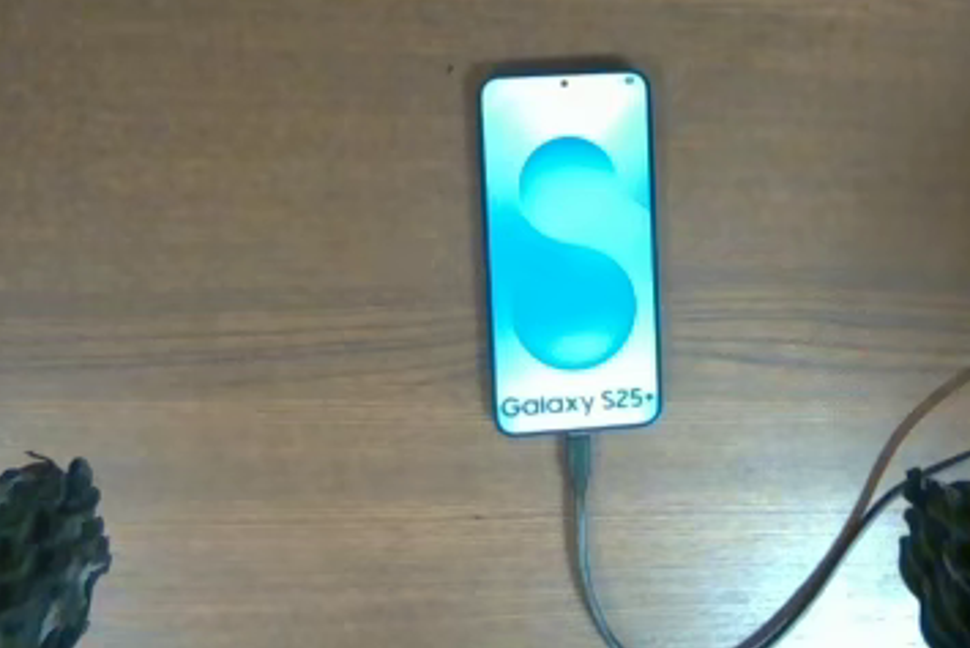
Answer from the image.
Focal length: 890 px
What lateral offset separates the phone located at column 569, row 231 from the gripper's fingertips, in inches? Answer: Right by 0.8 inches
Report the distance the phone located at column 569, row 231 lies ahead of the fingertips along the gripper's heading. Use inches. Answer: About 10.8 inches
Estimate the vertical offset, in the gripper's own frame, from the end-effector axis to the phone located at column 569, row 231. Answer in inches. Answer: Down by 4.3 inches
